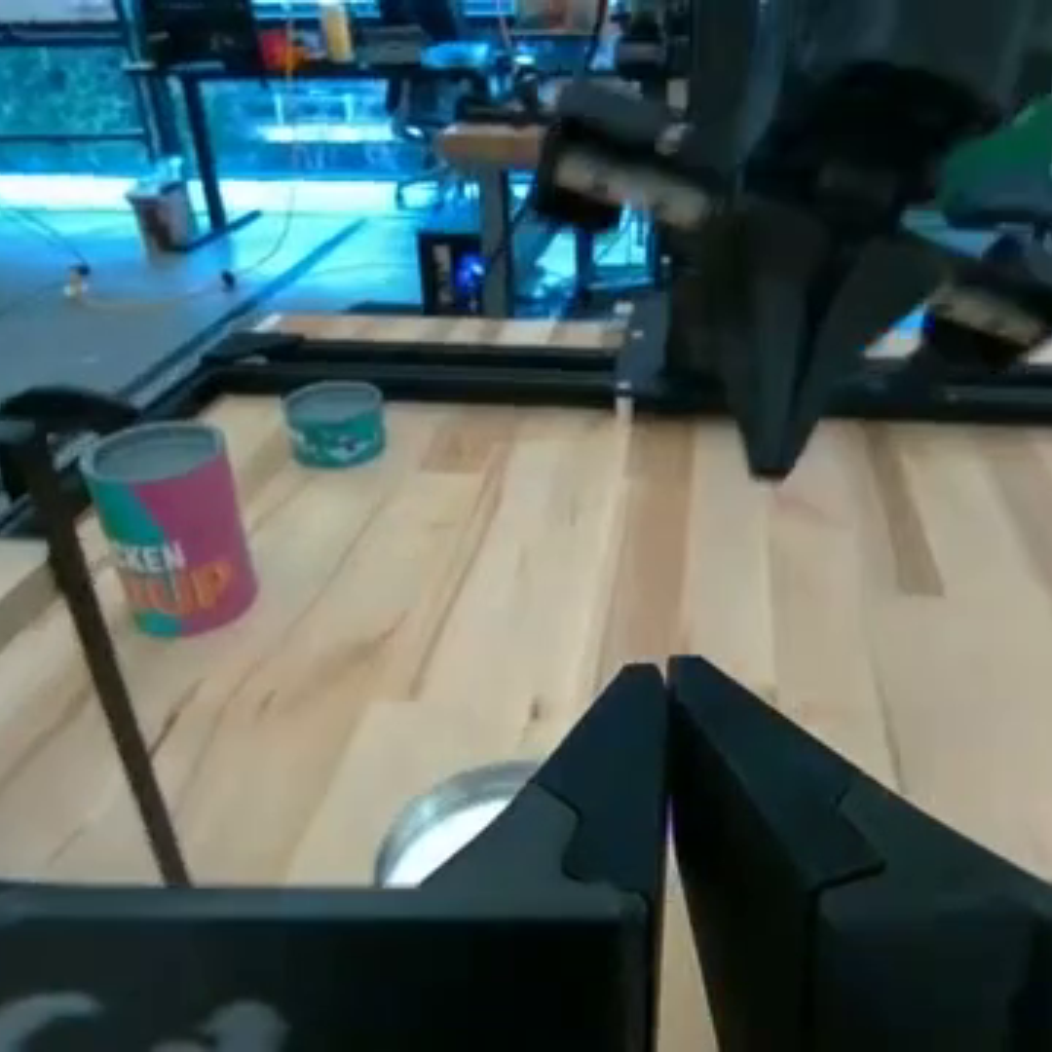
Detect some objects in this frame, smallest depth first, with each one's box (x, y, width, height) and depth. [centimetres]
pink and teal can: [82, 424, 175, 213], 42.1 cm
small teal can: [283, 380, 103, 88], 59.8 cm
gray trash bin: [126, 172, 70, 82], 404.8 cm

